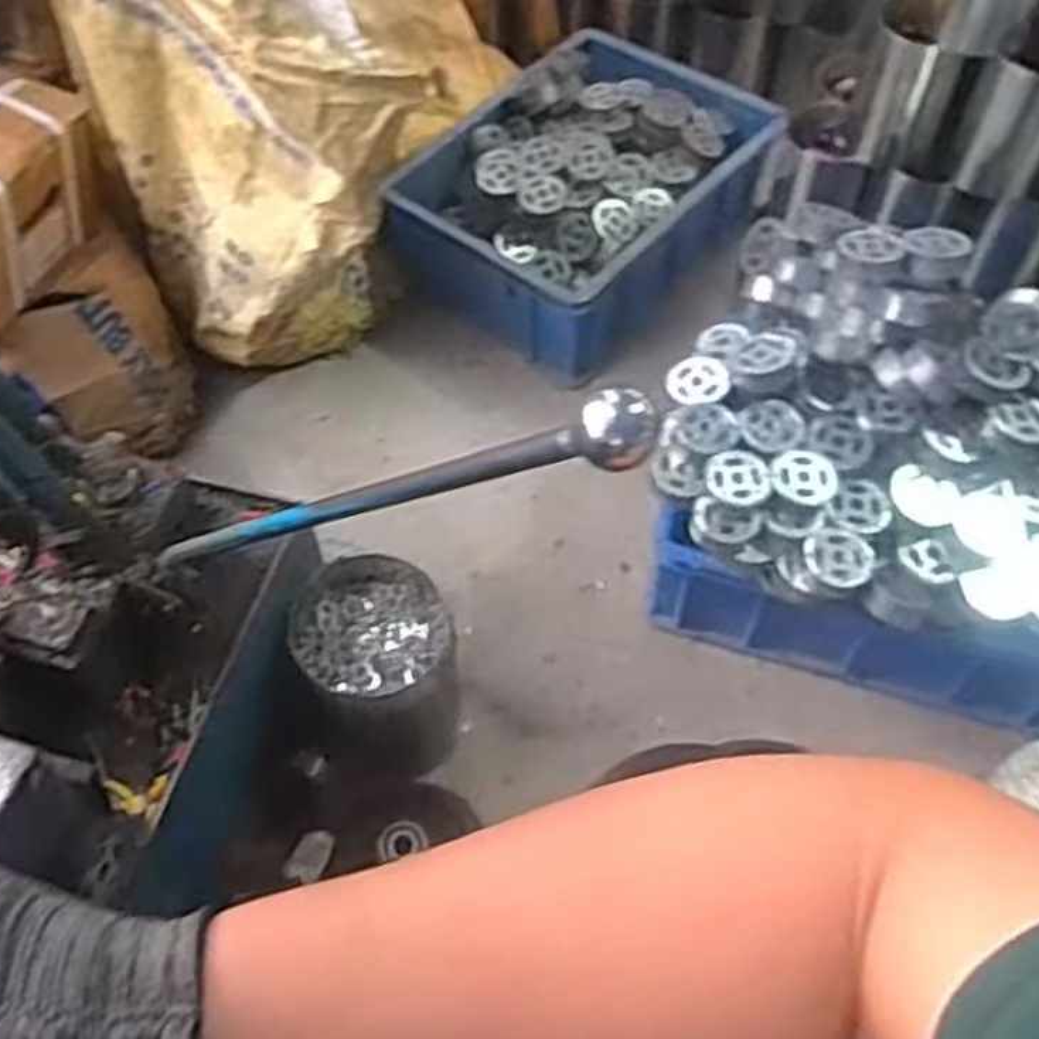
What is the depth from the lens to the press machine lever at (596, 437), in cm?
49.9
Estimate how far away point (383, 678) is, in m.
0.860
